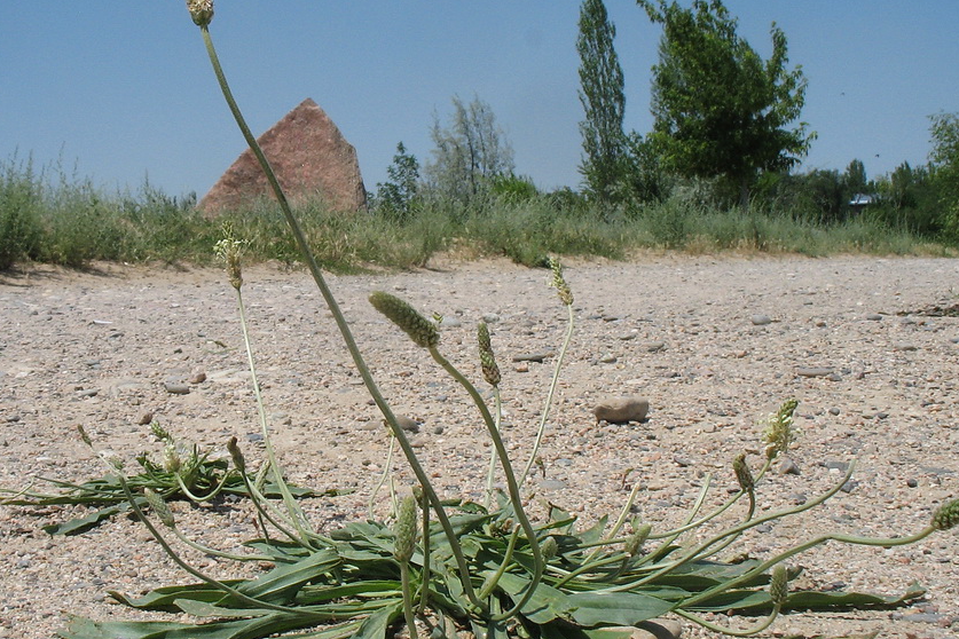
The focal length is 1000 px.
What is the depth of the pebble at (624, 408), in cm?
316.8
